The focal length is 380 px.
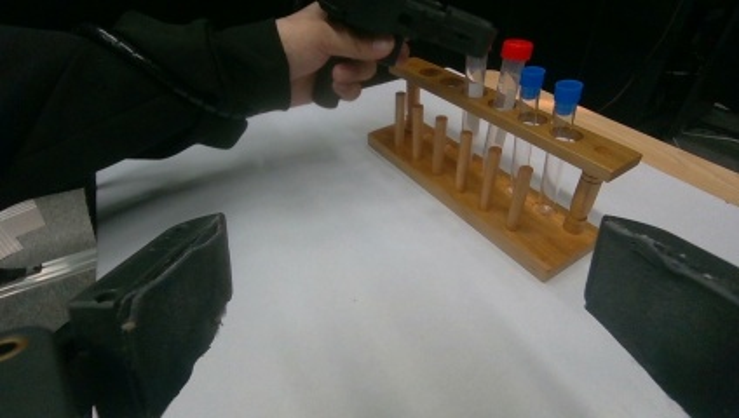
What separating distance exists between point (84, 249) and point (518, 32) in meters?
1.74

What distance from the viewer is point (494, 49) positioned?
147.6 cm

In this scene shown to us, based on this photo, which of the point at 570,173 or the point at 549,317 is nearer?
the point at 549,317

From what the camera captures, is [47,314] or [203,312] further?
[47,314]

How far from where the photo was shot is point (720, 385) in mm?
61

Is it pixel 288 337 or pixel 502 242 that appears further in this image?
pixel 502 242

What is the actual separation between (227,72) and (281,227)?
0.13 meters

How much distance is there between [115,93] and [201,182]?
0.13 m

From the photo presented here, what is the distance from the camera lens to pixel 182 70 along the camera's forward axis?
286mm

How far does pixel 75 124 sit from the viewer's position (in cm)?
27.5

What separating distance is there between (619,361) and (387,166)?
0.26 m

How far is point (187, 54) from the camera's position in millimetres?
284

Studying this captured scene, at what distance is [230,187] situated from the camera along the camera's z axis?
1.248ft

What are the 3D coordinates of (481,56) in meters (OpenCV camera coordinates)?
(0.088, -0.118, 0.294)

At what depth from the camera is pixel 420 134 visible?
36.1 cm

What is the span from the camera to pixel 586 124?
492mm

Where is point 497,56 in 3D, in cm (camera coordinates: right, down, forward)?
(50.6, -59.6, 148.3)

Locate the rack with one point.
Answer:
(508, 185)
